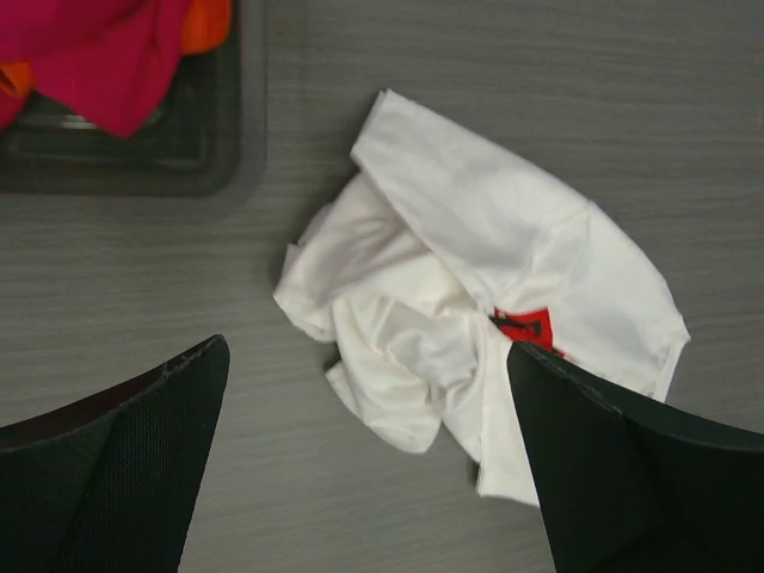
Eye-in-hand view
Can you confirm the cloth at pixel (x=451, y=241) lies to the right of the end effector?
yes
